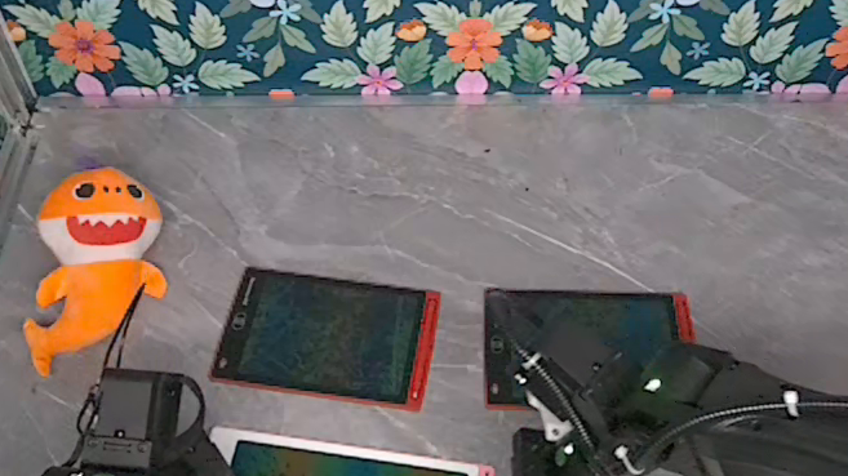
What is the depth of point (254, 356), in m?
0.992
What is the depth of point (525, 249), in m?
1.088
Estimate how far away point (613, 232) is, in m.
1.100
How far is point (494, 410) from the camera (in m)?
0.959
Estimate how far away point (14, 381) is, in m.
0.981
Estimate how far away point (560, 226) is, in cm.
110.6
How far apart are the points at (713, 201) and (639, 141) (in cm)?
12.1
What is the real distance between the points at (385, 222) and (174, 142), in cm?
30.5
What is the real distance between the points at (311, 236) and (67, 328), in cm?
28.0
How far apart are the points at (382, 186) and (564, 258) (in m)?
0.235
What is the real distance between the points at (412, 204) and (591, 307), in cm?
24.7
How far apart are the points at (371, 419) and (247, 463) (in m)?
0.128
